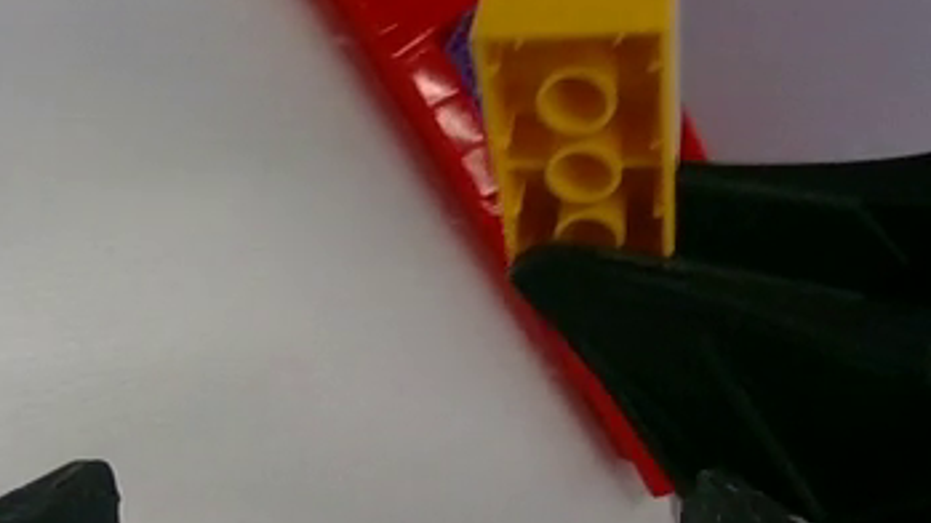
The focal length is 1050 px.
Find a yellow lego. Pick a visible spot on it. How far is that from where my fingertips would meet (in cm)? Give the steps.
Where the fingertips would meet: pixel (390, 487), depth ≈ 14.9 cm
Yellow lego: pixel (574, 38), depth ≈ 17.0 cm
Ahead = object depth - fingertip depth = 17.0 - 14.9 = 2.1 cm
Right of the fingertips ≈ 2.9 cm
Down from the fingertips ≈ -7.1 cm
Total distance = √(ahead² + right² + down²) = √(2.1² + 2.9² + (-7.1)²) = 8.0 cm
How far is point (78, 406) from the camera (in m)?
0.383
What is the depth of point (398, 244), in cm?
54.9
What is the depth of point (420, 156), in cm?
57.3
